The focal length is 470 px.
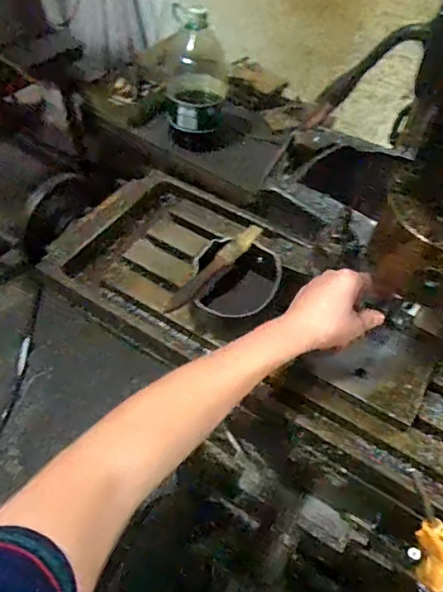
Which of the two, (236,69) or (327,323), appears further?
(236,69)

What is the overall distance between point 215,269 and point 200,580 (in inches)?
15.54

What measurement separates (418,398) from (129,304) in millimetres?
351

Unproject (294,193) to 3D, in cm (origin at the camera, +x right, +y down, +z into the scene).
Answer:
(10.4, -14.5, 66.7)

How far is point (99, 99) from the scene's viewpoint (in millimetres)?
1666

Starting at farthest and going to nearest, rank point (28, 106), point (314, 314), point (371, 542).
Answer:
point (28, 106), point (371, 542), point (314, 314)

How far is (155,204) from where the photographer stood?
69.3 cm

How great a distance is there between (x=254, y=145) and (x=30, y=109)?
682 mm

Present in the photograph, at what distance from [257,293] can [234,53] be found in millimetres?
1461

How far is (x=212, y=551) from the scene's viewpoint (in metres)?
0.605

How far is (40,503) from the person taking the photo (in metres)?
0.295

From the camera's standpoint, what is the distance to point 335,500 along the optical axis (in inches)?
23.01

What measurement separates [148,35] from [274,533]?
6.358 feet

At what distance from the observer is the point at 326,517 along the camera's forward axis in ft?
1.940

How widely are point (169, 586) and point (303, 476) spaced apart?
0.731 feet

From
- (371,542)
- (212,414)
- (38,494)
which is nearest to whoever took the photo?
(38,494)

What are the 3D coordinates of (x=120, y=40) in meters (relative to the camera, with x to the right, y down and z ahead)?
(-0.409, -1.034, 1.939)

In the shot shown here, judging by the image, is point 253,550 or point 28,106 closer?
point 253,550

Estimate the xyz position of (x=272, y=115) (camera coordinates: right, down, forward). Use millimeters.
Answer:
(163, -579, 1512)

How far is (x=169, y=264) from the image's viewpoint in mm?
652

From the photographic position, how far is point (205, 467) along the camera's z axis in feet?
2.191

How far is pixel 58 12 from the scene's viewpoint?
1.803 metres

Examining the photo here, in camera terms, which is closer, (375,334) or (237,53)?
(375,334)
